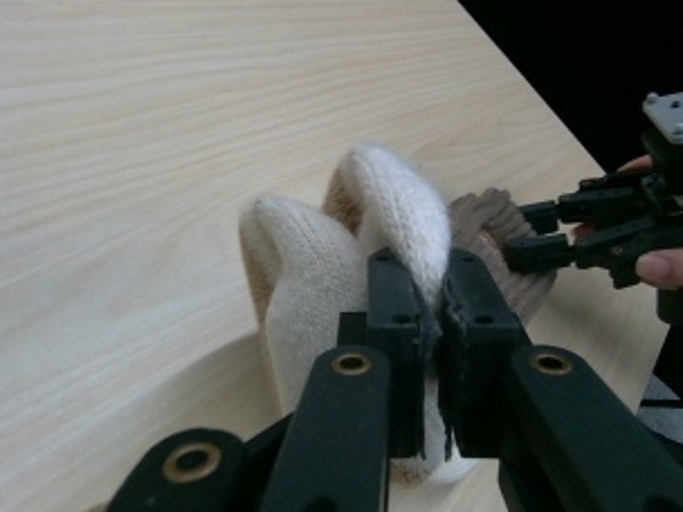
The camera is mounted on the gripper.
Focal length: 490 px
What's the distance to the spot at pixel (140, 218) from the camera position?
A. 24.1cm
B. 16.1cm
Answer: A.
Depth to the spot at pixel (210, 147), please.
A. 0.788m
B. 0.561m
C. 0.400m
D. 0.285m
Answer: D.
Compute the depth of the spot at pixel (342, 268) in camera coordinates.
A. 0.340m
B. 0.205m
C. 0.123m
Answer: C.
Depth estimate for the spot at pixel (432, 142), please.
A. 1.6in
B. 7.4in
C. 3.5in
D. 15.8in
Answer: D.
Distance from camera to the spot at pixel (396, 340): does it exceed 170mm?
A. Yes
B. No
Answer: B.
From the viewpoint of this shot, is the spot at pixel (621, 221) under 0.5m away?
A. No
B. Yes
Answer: B.
